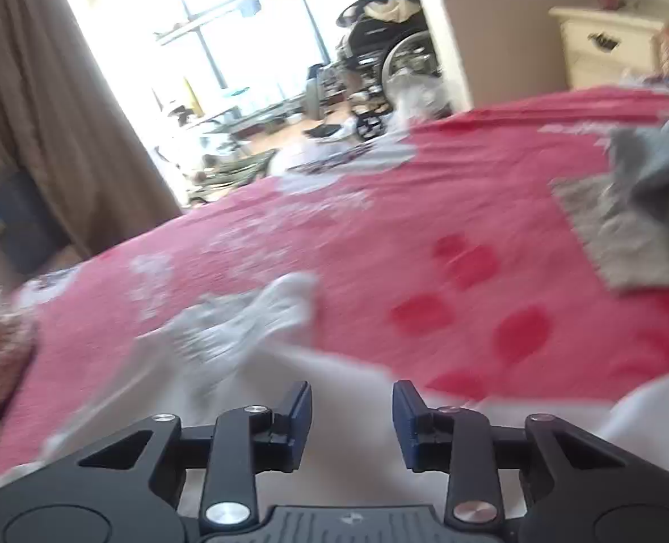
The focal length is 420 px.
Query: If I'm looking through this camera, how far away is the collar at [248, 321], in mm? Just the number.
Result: 357
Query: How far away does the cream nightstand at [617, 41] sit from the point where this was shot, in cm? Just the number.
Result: 83.9
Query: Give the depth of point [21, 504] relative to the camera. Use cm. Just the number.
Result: 4.7
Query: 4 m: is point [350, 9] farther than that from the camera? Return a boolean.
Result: false
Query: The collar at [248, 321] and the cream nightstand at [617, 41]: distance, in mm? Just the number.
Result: 1185
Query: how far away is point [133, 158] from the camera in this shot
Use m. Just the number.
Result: 1.447
